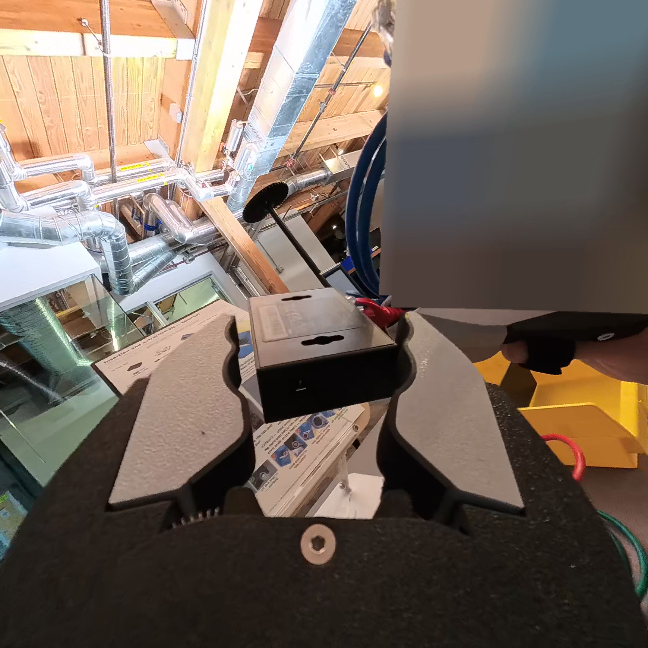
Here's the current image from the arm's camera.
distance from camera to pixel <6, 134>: 227 centimetres.
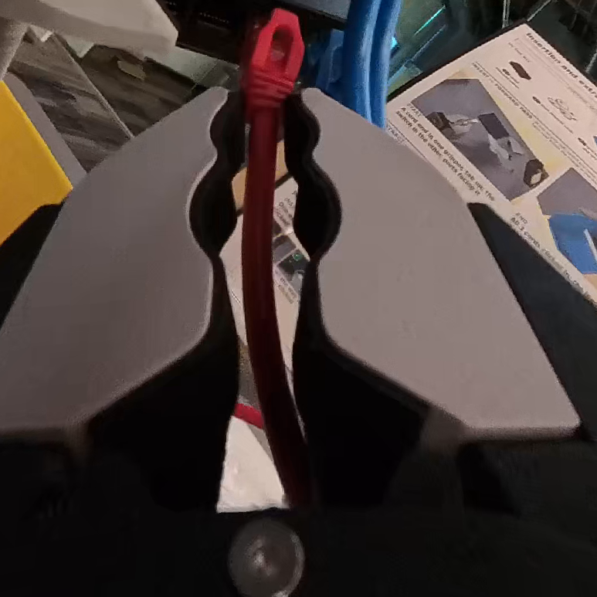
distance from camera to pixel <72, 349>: 8 centimetres.
